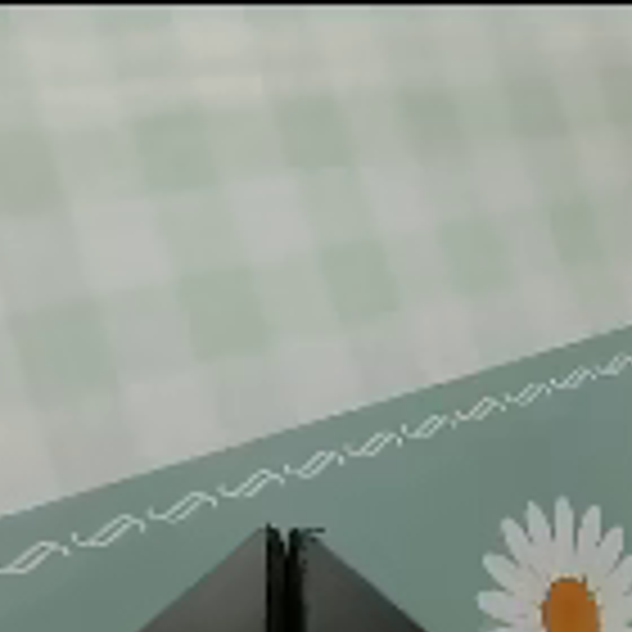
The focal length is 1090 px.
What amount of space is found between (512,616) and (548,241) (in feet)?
0.664

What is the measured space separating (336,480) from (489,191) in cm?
18.6

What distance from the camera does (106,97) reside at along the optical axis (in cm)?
47.6

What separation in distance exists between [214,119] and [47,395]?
0.503 feet

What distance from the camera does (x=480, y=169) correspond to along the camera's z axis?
0.580 m

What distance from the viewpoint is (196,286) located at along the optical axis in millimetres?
476

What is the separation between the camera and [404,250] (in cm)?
54.0

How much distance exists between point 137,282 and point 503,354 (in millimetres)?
200

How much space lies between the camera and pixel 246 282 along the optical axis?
0.489 metres

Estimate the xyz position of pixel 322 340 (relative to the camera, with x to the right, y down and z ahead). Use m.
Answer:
(0.003, 0.012, 0.503)

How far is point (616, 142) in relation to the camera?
25.24 inches

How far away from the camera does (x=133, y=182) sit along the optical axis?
0.472m

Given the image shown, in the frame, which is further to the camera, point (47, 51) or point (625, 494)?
point (625, 494)

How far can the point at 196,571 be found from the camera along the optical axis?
44.2 cm

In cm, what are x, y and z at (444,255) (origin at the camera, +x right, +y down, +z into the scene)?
(6.5, -3.1, 55.3)

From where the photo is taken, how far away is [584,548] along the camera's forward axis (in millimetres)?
554

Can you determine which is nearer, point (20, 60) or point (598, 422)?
point (20, 60)

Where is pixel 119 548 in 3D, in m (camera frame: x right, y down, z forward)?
(-0.079, 0.093, 0.427)

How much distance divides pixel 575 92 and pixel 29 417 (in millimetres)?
374

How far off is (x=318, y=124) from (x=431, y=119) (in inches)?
2.77
